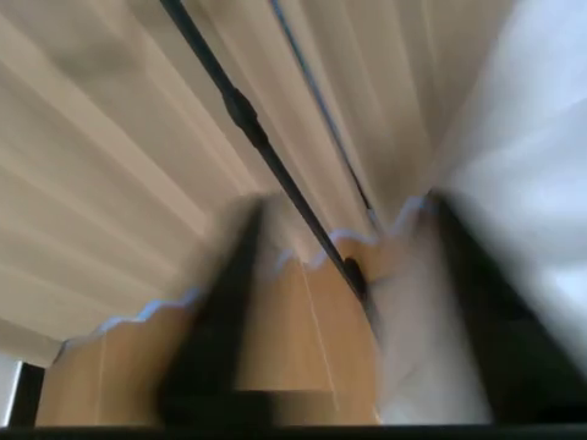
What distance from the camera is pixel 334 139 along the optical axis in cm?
93.0

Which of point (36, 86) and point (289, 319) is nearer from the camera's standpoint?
point (36, 86)

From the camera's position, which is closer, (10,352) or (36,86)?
(36,86)

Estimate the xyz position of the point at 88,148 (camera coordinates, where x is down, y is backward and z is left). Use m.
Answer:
(-0.153, -0.877, 0.435)

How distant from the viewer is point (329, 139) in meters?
0.92

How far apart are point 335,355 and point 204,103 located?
76.5 cm

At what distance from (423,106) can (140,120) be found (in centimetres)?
61.5

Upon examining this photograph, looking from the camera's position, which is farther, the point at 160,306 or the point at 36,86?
the point at 160,306

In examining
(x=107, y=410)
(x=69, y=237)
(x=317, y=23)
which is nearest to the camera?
(x=317, y=23)

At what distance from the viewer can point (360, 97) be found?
0.88 metres

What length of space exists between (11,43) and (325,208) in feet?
2.62

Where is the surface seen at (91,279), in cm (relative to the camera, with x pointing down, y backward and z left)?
(17.4, -121.1, 59.3)

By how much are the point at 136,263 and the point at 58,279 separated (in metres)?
0.22

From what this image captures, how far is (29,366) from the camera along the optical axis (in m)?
1.53

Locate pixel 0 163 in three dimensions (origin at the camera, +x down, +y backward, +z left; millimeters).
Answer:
(-112, -820, 575)

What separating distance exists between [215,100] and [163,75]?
0.11 meters

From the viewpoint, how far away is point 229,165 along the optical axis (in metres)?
0.94

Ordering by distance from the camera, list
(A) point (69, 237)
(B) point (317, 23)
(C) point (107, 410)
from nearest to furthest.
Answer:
(B) point (317, 23) < (A) point (69, 237) < (C) point (107, 410)

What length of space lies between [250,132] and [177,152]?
391 millimetres

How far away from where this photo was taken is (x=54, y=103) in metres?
0.77

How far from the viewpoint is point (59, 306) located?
1.30 metres

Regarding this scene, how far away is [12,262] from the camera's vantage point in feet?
3.54

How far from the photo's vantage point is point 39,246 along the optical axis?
1045 mm
